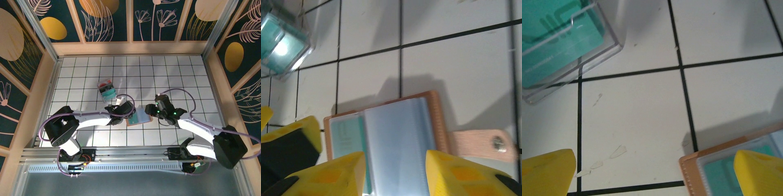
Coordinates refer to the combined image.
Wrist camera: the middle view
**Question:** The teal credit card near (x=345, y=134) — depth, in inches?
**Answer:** 7.9 in

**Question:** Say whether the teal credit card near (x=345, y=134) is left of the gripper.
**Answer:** yes

